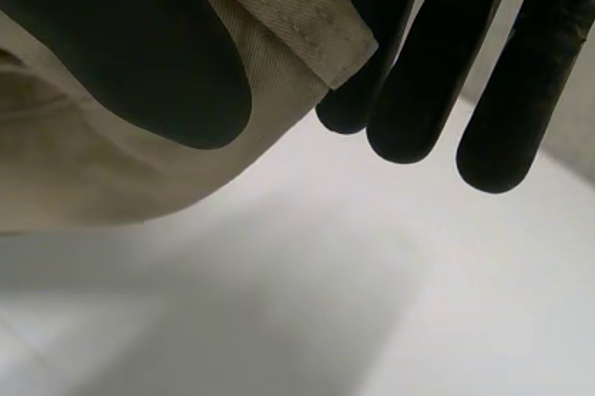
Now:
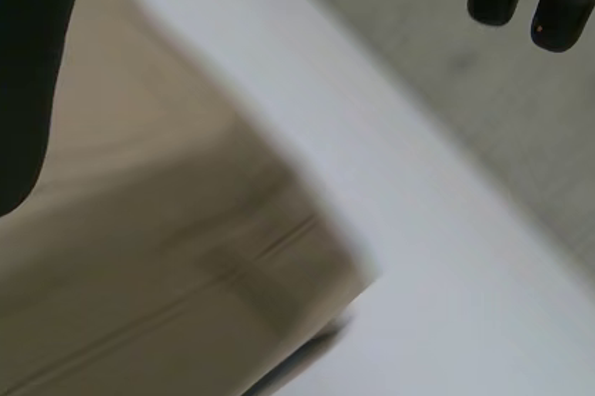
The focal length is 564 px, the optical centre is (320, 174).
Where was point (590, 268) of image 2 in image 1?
out of view
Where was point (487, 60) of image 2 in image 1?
[576, 72]
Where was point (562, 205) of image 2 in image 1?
out of view
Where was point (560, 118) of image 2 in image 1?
out of view
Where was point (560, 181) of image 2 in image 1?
out of view
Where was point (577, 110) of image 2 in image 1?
out of view
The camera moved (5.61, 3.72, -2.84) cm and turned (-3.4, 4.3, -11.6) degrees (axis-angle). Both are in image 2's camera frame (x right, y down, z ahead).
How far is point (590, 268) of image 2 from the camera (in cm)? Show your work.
Match in image 1: out of view, so can't triangulate
Depth by eye ≈ 65.5 cm
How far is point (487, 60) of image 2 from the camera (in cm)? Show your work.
Match in image 1: (576, 72)
Lens distortion: small
With the camera's turn undone = (576, 72) rotated by (3.4, -4.3, 11.6) degrees = (547, 90)
Disparity in x = 547 - 487 = 60 px
Pixels from centre = 547 - 320 = 227 px
Depth = (focal length × move right - pixels from centre × move ahead) / disparity = (564 × 5.61 - 227 × (-2.84)) / 60 = (3164.04 - (-644.68)) / 60 = 3808.72 / 60 = 63.5 cm
